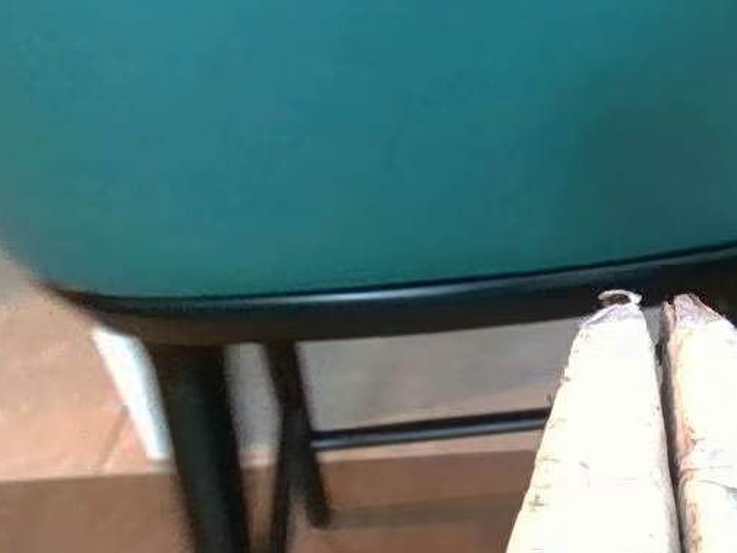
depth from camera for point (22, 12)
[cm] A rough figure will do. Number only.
28

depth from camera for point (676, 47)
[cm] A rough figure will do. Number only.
28

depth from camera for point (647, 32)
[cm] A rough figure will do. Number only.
27

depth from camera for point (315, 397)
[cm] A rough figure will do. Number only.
116

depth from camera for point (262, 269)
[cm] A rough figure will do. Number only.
34

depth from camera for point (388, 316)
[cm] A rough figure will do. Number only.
36

